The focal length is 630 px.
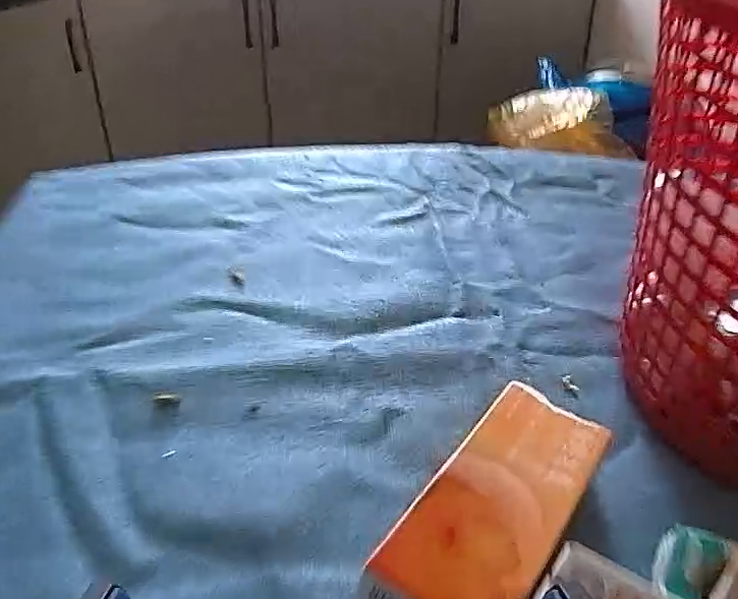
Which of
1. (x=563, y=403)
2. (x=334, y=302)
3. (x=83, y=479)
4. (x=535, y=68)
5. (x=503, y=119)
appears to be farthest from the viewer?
(x=535, y=68)

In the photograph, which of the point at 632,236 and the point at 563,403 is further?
the point at 632,236

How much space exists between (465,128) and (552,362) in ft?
3.897

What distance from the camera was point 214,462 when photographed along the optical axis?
23.1cm

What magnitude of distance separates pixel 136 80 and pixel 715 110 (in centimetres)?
128.4

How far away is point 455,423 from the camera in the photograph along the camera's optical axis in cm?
25.2

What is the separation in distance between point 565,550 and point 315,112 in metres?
1.266

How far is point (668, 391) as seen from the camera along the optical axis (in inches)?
9.40

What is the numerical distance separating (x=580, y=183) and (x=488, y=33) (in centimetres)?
96.0

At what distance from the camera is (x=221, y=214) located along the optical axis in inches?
14.83

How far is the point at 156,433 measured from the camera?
0.241 metres

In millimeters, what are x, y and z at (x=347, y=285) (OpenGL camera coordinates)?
(-11, 7, -323)

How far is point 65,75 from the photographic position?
3.906ft

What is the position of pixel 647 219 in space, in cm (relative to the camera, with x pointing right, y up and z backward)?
(11.3, 3.7, -23.8)

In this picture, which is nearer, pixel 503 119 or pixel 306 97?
pixel 503 119

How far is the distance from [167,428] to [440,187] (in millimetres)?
245

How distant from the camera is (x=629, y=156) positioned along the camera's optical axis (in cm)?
77.5

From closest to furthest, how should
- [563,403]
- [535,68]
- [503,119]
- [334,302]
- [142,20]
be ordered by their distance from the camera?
[563,403], [334,302], [503,119], [142,20], [535,68]

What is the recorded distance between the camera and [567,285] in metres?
0.331

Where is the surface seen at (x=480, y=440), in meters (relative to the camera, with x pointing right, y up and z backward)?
(0.040, -0.049, -0.215)

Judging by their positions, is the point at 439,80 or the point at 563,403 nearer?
the point at 563,403

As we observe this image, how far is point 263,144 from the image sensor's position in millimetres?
1366

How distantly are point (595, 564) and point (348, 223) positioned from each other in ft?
0.823
